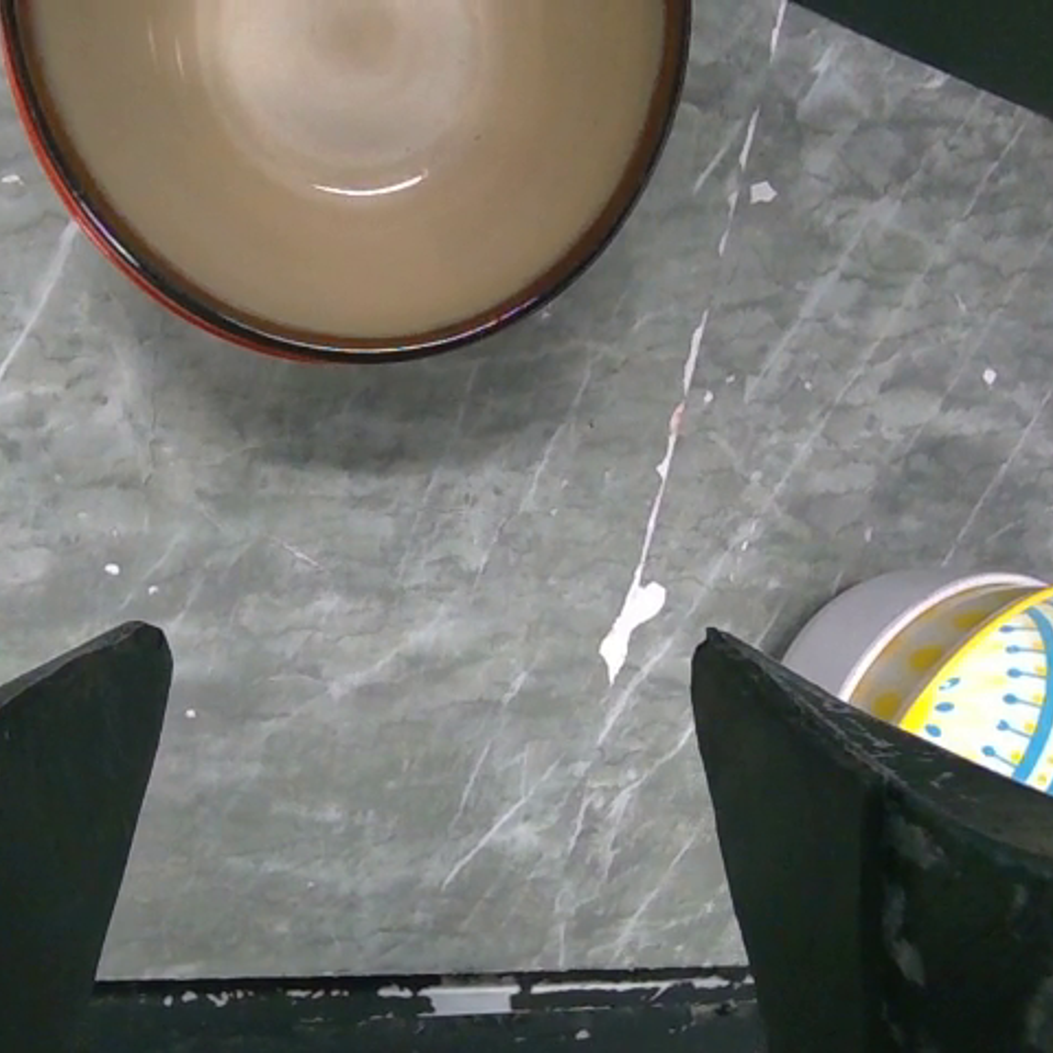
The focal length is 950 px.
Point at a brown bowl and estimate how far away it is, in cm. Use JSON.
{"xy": [347, 170], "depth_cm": 20.6}
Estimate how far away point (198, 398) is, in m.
0.24
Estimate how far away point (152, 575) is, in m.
0.24
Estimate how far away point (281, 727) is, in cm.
26.3
